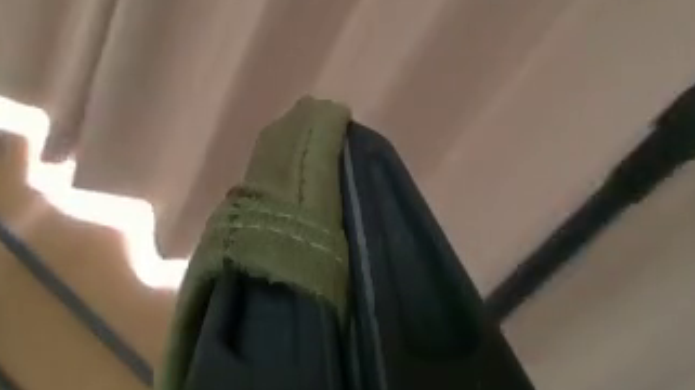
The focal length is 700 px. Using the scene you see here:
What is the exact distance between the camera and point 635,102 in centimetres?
72.1

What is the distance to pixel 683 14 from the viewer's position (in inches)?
25.91

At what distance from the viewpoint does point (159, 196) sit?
1.047m

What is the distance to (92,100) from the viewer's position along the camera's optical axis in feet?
3.211

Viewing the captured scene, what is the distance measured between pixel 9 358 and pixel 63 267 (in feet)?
0.499

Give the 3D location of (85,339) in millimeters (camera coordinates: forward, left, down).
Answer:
(930, 359, 197)

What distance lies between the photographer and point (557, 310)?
2.996 ft

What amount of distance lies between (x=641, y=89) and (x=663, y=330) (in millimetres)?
322

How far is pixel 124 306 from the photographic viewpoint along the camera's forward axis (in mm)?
984

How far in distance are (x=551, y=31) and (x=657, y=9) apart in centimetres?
9.2

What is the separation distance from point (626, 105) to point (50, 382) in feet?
2.471

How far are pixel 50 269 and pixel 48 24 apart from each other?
1.144ft

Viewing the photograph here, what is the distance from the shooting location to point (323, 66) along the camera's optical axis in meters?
0.836

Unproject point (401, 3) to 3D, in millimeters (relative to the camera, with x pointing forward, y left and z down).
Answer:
(758, -55, -206)

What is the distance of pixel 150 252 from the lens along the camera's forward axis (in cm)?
105.5

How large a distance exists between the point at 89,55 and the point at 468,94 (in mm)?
531

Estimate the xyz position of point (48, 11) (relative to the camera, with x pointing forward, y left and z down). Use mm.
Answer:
(934, 420, -257)

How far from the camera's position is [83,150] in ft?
3.379
